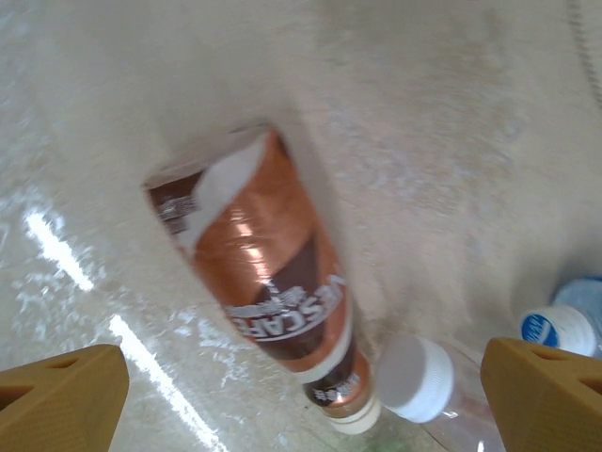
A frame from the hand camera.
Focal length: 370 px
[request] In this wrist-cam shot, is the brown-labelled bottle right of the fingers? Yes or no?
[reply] no
